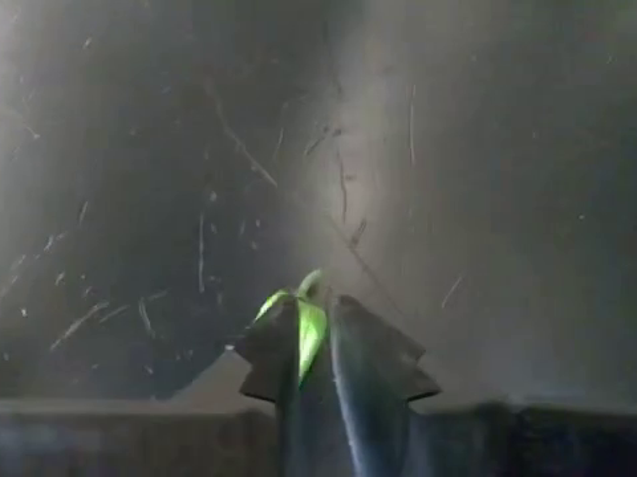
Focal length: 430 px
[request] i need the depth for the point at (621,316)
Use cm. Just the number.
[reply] 16.8
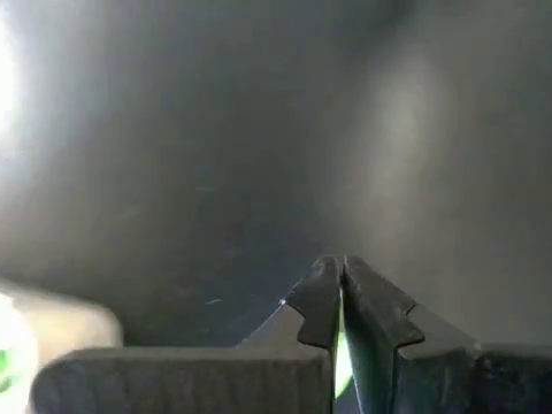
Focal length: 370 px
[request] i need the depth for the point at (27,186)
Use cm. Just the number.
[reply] 26.1
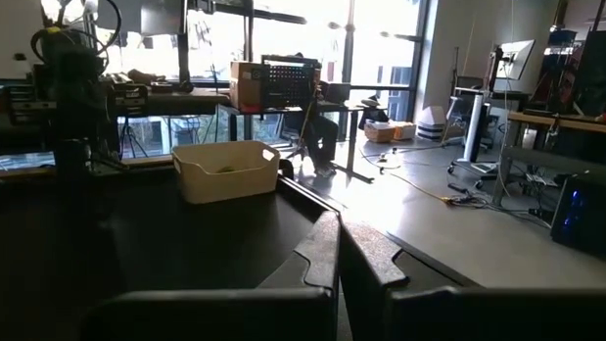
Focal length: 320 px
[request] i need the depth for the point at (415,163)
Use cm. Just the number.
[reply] 393.0
